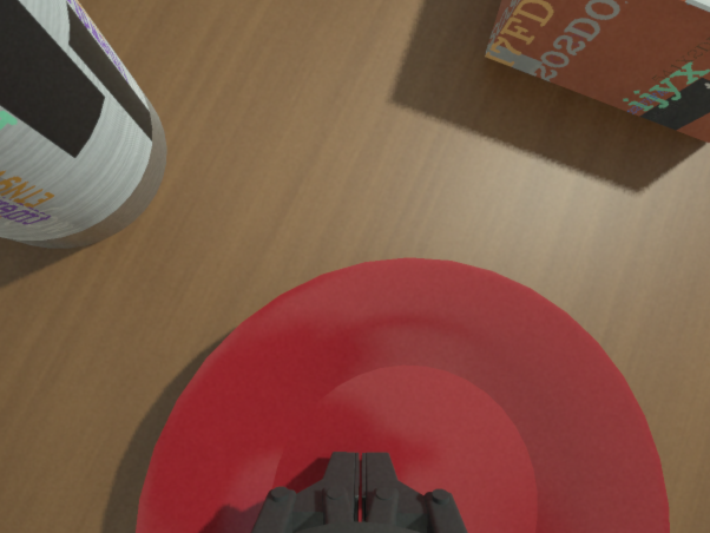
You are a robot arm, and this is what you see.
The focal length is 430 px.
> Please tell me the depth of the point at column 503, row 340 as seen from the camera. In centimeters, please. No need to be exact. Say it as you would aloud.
fifteen centimetres
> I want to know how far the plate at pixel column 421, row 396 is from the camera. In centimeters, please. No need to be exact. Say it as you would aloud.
fifteen centimetres
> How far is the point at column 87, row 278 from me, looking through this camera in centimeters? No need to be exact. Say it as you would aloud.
fifteen centimetres
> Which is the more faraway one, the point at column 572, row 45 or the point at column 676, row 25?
the point at column 572, row 45
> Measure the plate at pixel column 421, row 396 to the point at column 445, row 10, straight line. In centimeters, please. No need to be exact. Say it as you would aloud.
fifteen centimetres
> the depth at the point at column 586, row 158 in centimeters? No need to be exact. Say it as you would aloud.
eighteen centimetres
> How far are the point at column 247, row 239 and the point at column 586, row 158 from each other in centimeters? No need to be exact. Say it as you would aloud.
fourteen centimetres
